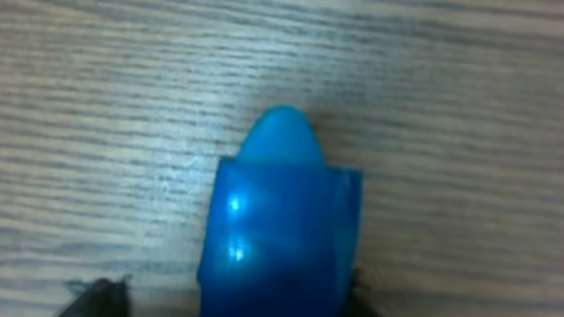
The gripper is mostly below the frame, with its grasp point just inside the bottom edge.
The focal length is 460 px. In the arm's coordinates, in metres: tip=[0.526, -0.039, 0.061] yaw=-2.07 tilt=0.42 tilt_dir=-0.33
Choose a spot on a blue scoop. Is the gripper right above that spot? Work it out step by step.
Blue scoop: at (281, 242)
Where the gripper would land: (230, 305)
Offset right in the image ≈ 0.010 m
Offset up in the image ≈ 0.018 m
Image right, in the arm's axes = (cos(yaw), sin(yaw)) = (cos(-2.07), sin(-2.07)) = (-0.479, -0.878)
Image up, in the arm's axes = (-sin(yaw), cos(yaw)) = (0.878, -0.479)
Move = offset right * image right + offset up * image up = 0.010 * (-0.479, -0.878) + 0.018 * (0.878, -0.479) = (0.011, -0.017) m
New position = tip + move = (0.526, -0.039) + (0.011, -0.017) = (0.537, -0.056) m
Length of the move = sqrt(0.011^2 + (-0.017)^2) = 0.02025 m
Lined up (within 0.02 m)? 0.02025 >= 0.02, so no
